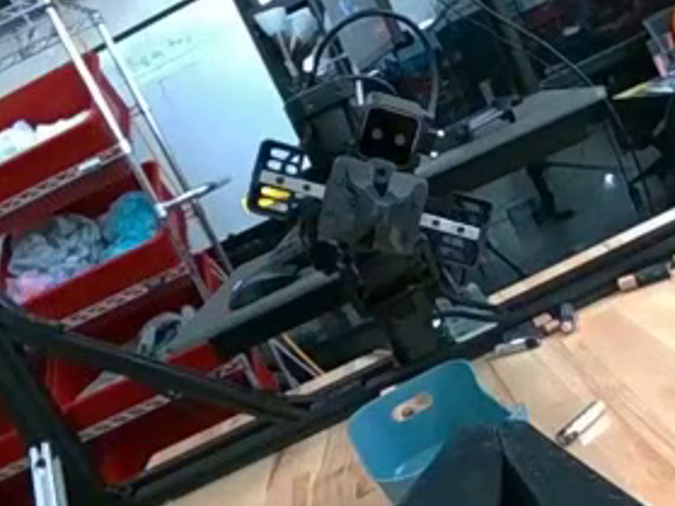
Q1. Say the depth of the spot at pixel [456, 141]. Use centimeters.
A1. 130.0

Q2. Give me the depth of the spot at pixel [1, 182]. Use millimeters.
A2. 2477

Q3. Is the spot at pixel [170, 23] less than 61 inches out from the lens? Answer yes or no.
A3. No

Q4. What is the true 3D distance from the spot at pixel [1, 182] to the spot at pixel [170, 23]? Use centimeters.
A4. 112.0

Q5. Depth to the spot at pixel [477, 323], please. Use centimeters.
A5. 78.9

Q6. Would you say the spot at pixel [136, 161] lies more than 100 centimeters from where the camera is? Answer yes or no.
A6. Yes

